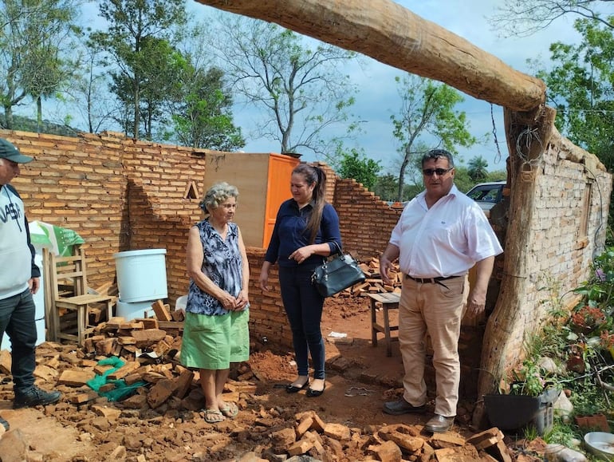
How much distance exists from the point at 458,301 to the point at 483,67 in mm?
1627

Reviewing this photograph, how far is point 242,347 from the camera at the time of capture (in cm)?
351

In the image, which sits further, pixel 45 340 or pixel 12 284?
pixel 45 340

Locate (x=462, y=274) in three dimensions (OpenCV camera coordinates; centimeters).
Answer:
(110, 31, 315)

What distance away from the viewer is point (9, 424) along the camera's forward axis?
3273 millimetres

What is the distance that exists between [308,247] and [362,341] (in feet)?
9.78

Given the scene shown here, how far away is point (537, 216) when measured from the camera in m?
4.16

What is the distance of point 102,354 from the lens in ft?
16.4

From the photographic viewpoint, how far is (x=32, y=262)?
143 inches

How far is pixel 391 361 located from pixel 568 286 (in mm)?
2820

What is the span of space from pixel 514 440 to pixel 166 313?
409cm

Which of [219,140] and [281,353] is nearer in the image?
[281,353]

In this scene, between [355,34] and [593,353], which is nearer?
[355,34]

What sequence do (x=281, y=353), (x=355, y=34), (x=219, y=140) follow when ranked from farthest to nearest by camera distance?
1. (x=219, y=140)
2. (x=281, y=353)
3. (x=355, y=34)

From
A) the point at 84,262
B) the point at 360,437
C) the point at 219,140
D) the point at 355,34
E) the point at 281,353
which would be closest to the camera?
the point at 355,34

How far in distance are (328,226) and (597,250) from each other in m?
6.42

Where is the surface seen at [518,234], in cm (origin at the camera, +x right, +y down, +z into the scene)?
(175, 3, 366)

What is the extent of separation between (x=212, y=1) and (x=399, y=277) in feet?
24.5

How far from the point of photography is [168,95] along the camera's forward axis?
22297 mm

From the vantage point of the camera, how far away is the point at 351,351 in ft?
18.1

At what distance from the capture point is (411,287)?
3344 mm

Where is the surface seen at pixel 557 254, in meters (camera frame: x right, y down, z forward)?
(2.91, 0.28, 5.14)

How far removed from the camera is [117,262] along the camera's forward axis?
6168 mm
